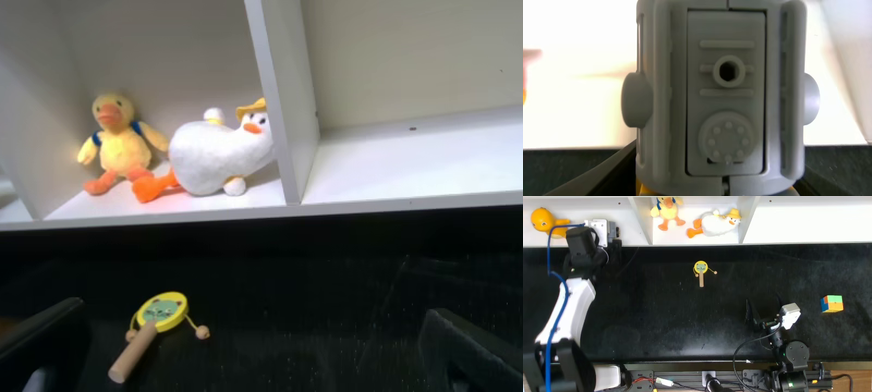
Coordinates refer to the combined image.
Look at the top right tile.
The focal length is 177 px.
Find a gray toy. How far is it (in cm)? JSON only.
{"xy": [722, 92], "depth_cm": 5.8}
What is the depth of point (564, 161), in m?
0.137
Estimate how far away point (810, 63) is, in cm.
15.0
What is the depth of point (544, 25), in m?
0.179
